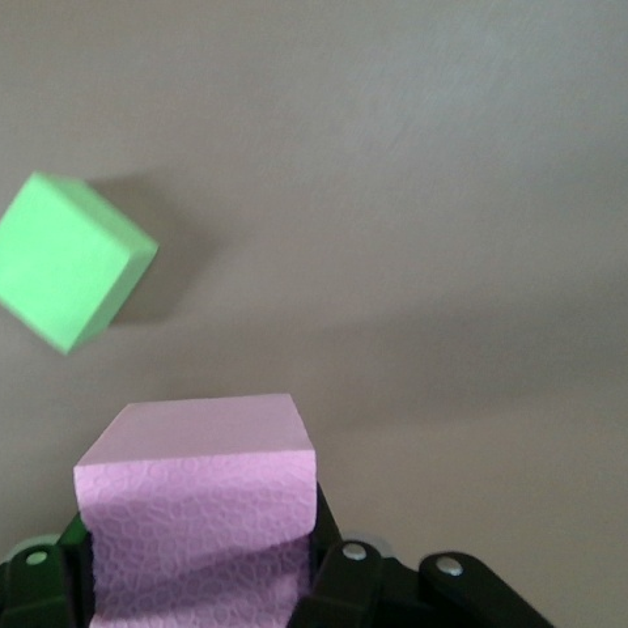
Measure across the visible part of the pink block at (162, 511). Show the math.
True size: about 5.9 cm
Opposite edges: (80, 511), (314, 511)
Size in pixels = 314 - 80 = 234 px
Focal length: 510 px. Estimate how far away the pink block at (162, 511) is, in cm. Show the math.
Depth = focal length * true size / size in pixels = 510 * 5.9 / 234 = 12.9 cm
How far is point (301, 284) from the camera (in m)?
0.29
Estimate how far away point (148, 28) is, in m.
0.27
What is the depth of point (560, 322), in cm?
28.1
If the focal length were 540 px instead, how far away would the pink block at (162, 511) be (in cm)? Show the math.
Depth = focal length * true size / size in pixels = 540 * 5.9 / 234 = 13.6 cm
